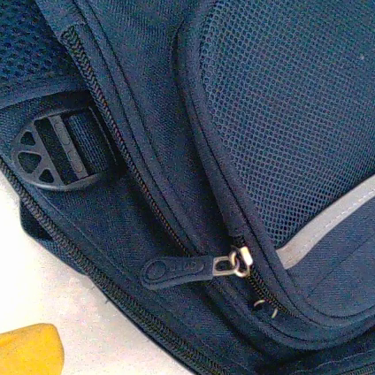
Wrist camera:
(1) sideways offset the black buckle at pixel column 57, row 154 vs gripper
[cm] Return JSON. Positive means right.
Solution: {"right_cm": -6.9}
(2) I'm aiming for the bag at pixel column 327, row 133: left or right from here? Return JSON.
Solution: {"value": "right"}
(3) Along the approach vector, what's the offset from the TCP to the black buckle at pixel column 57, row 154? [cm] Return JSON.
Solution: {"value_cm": 6.2}
